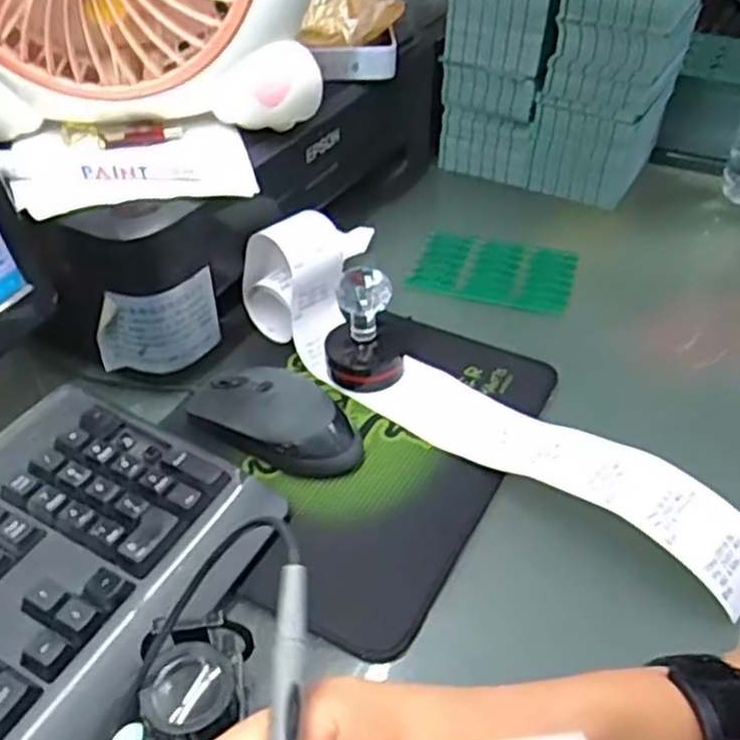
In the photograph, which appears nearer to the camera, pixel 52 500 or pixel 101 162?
pixel 52 500

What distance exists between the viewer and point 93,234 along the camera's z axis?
0.44m

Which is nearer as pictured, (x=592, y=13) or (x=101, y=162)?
(x=101, y=162)

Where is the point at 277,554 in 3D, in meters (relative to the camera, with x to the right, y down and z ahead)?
(-0.049, 0.098, 0.395)

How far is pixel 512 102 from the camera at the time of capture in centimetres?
67.8

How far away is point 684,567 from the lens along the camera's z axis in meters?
0.38

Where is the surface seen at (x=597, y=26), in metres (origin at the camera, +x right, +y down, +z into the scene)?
(0.180, -0.271, 0.609)

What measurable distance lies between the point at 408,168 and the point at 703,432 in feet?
1.19

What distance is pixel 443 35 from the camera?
26.64 inches

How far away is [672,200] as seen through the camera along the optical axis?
2.372ft

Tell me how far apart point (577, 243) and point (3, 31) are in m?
0.49

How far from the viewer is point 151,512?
389 mm

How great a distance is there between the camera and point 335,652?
0.36 m

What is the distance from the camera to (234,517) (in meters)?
0.40

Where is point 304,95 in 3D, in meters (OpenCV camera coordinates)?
(-0.042, -0.176, 0.494)

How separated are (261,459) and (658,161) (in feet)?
1.73

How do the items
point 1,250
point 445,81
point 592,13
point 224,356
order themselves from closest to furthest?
point 1,250 → point 224,356 → point 592,13 → point 445,81

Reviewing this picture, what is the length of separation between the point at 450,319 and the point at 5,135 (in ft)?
1.06

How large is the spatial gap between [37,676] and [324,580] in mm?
141

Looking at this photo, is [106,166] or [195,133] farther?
[195,133]

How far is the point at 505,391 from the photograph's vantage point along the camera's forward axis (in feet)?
1.64

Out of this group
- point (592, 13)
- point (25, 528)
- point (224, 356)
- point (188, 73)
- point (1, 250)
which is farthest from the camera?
point (592, 13)

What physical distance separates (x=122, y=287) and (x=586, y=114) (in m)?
0.42
